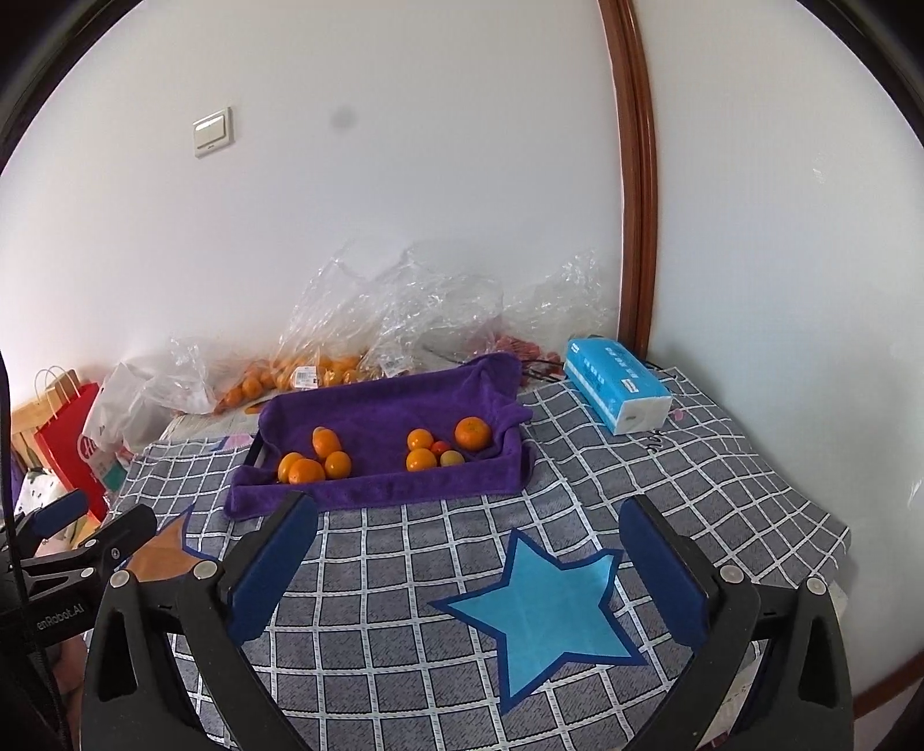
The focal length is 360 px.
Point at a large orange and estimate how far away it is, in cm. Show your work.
Location: (473, 434)
Edge pixels: (454, 434), (491, 434)
Span in the image = 491 − 454 = 37 px
True span ≈ 4.4 cm
Depth = focal length × true span ÷ span in the image = 360 × 4.4 ÷ 37 = 42.8 cm
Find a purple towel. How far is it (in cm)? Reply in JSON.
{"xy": [373, 415], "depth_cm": 49.4}
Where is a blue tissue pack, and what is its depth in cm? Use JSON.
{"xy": [627, 397], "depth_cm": 38.8}
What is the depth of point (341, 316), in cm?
57.1
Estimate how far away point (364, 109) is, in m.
0.447
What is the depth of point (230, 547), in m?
0.297
